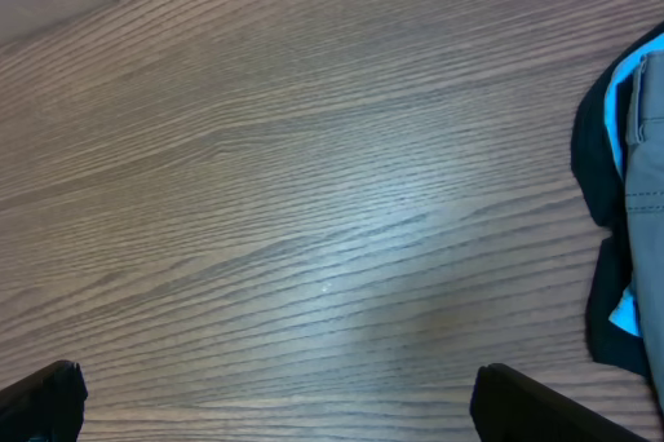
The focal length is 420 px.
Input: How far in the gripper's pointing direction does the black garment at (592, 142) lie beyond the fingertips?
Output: 198 mm from the fingertips.
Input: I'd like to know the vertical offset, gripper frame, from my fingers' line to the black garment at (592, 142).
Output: 11 mm up in the wrist view.
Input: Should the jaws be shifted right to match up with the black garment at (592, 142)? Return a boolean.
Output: true
